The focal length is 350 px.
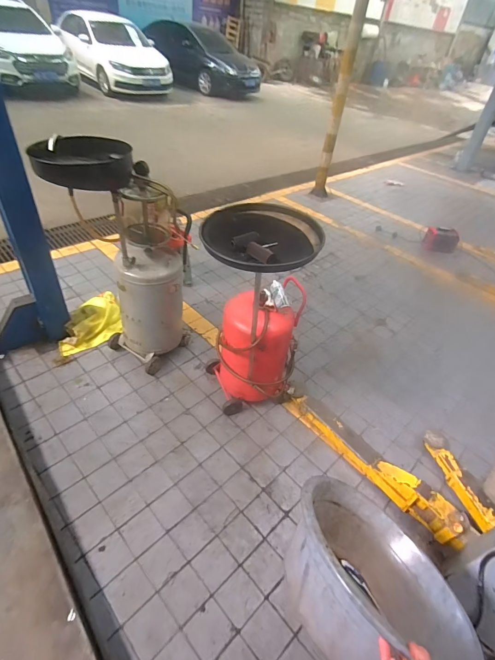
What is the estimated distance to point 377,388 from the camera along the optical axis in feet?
7.706

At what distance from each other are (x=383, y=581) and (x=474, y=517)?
104.4 cm

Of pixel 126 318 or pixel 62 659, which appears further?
pixel 126 318

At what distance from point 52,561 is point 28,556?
0.085 m

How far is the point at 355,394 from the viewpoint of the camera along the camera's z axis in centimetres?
228.8

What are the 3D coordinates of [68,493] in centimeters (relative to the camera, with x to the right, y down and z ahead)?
(-82.5, 75.3, 159.9)

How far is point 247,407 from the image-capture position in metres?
2.037

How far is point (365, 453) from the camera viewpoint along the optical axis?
1902mm

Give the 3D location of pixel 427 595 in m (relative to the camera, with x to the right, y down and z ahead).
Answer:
(0.423, 0.623, 0.814)

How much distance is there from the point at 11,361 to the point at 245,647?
1918 millimetres

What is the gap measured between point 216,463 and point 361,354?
1.436m

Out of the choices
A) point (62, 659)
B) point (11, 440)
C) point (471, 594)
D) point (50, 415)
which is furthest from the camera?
point (50, 415)

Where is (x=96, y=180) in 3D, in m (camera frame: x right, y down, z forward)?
(-0.647, -0.641, 1.489)

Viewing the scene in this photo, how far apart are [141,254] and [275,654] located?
1797 millimetres

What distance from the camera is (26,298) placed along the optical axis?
6.946 ft

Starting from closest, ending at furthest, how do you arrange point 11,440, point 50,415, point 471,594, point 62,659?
point 62,659, point 471,594, point 11,440, point 50,415

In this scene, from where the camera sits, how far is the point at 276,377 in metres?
1.968

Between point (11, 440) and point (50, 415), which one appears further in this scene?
point (50, 415)

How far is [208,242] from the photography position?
49.80 inches

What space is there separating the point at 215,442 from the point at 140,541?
55.9 cm

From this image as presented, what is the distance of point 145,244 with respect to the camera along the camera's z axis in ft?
5.951

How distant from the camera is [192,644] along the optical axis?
1260 millimetres

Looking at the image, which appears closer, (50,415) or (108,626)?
(108,626)
